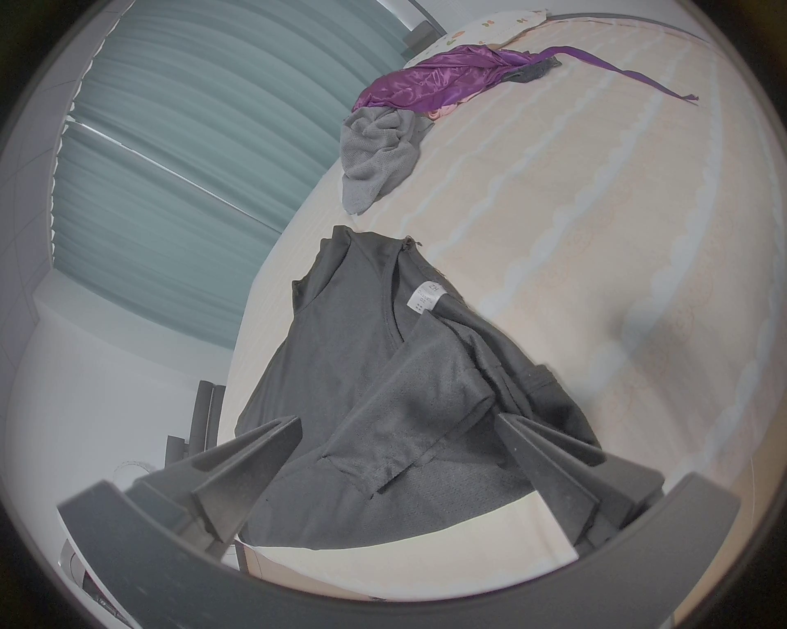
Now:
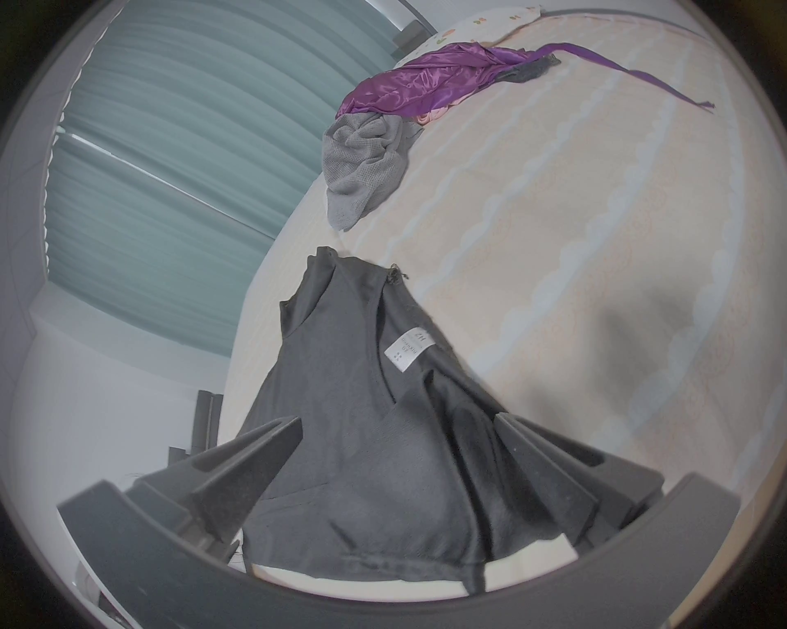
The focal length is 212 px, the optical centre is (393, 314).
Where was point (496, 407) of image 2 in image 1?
[503, 341]
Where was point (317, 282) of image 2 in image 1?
[332, 259]
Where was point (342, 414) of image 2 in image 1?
[355, 371]
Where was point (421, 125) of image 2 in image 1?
[432, 120]
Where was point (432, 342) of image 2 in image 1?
[444, 291]
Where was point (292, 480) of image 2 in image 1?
[299, 447]
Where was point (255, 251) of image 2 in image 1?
[261, 244]
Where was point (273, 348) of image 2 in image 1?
[283, 325]
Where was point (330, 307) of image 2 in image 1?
[345, 279]
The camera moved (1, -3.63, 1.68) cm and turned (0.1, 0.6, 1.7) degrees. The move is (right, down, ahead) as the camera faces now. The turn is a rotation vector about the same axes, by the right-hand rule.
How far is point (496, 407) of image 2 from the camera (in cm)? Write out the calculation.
Match in image 1: (503, 341)
Lens distortion: too large to triangulate
Depth ≈ 10.0 cm
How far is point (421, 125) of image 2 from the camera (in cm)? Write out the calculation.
Match in image 1: (432, 120)
Lens distortion: too large to triangulate
Depth ≈ 31.5 cm
